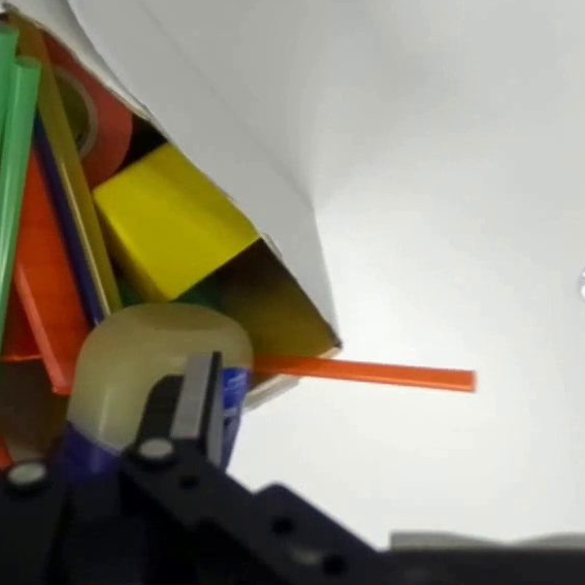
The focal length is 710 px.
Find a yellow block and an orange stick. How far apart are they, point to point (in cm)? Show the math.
Yellow block: pixel (180, 231), depth ≈ 26.1 cm
Orange stick: pixel (431, 378), depth ≈ 26.3 cm
Offset in the image plane ≈ 10.8 cm
Depth offset = 26.3 − 26.1 = 0.2 cm
Total distance = √(offset in the image plane² + depth offset²) = √(10.8² + 0.2²) = 10.8 cm
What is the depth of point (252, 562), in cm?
8.7
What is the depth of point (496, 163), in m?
0.346
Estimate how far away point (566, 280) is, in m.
0.402
